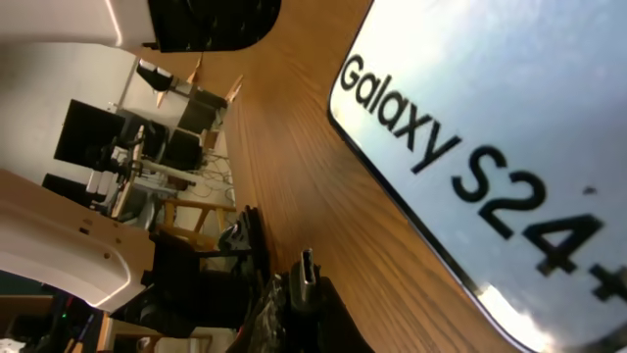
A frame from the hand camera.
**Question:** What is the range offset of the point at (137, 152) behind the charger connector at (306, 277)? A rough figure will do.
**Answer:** 111 in

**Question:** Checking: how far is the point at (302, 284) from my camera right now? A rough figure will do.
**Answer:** 3 in

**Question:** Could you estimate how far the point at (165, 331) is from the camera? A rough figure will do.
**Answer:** 12 in

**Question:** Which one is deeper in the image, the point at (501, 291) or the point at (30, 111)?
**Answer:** The point at (30, 111)

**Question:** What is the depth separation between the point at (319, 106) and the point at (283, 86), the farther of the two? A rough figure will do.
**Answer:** 5 in

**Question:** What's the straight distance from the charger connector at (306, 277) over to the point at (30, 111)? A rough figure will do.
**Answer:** 179 in

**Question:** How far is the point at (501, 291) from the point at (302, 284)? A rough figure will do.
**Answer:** 2 in

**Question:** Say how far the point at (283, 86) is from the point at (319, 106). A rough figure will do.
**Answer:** 6 in

